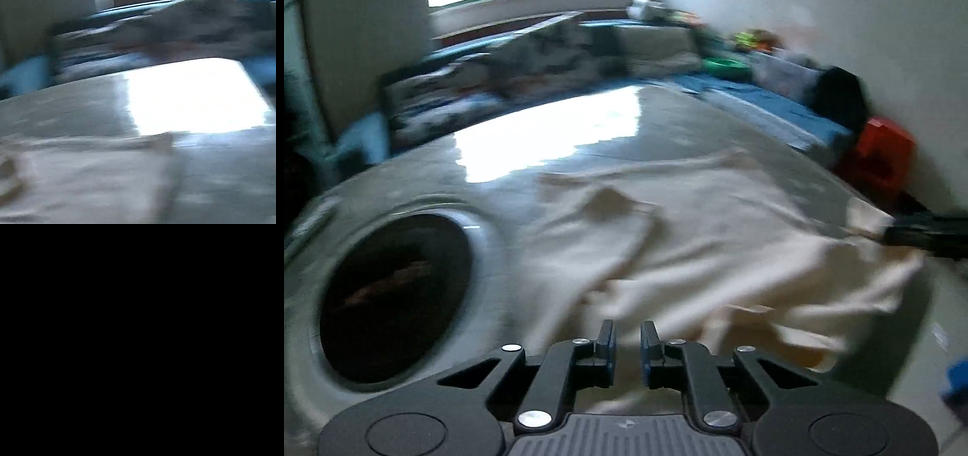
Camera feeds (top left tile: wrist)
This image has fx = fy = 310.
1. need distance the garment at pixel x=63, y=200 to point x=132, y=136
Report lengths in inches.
5.9 inches
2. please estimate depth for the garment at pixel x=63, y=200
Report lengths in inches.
12.1 inches
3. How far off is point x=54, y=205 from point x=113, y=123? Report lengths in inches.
7.8 inches
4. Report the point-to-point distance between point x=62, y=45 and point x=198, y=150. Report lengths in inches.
69.2 inches
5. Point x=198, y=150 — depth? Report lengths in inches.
14.2 inches
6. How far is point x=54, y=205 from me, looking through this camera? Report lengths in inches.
11.9 inches
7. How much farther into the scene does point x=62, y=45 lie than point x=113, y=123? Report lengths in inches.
58.1 inches
